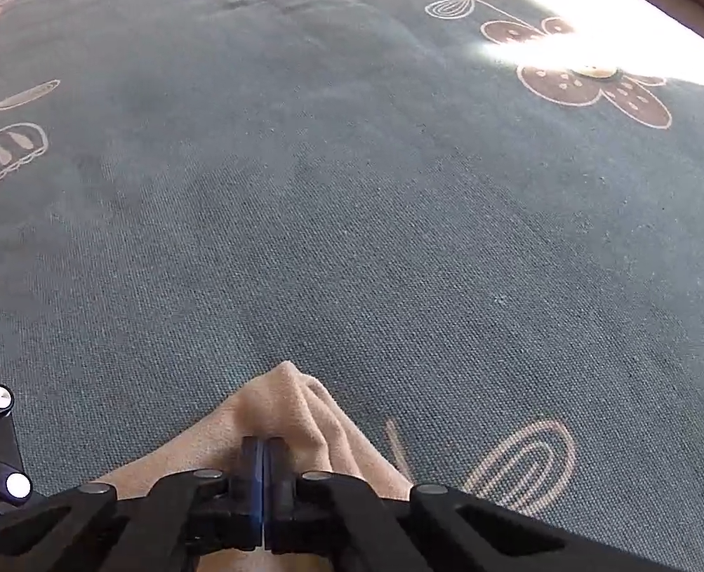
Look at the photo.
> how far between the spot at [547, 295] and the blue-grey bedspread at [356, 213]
94 millimeters
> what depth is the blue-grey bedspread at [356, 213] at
242 millimeters
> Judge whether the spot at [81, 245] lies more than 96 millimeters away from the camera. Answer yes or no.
yes
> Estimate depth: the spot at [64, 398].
182 millimeters
